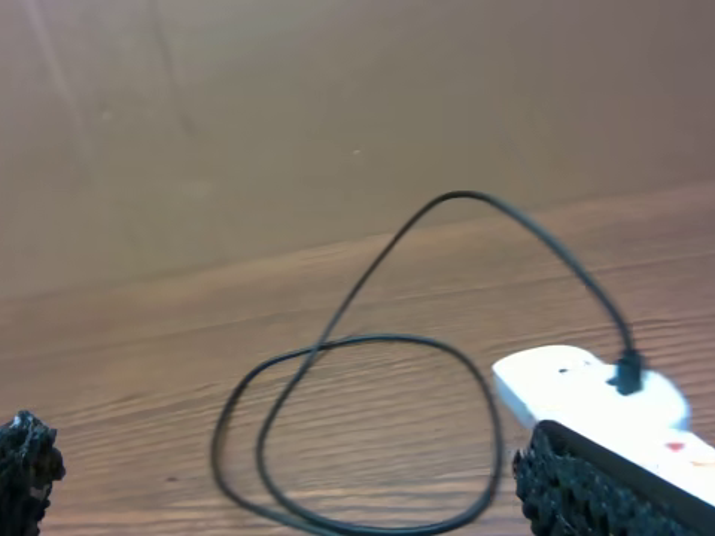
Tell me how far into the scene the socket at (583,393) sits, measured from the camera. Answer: Around 10.1 inches
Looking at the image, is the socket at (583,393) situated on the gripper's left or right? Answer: Right
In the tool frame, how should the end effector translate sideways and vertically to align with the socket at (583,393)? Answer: 6.0 inches right; 3.8 inches down
